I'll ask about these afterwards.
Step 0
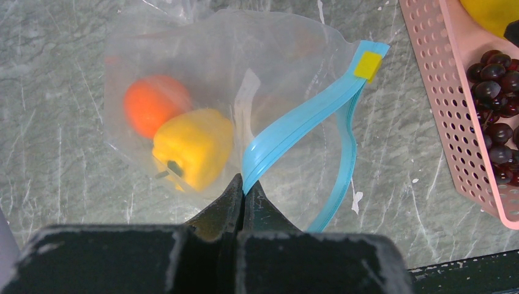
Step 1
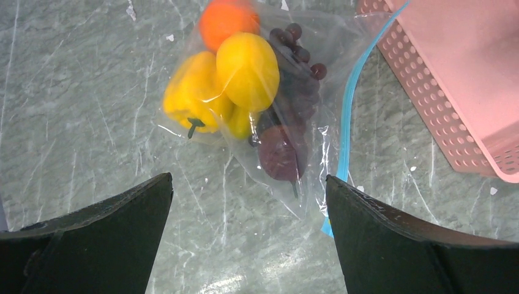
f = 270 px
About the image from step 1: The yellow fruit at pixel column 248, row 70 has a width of 65 mm.
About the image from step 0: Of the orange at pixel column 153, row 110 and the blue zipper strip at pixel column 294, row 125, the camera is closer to the blue zipper strip.
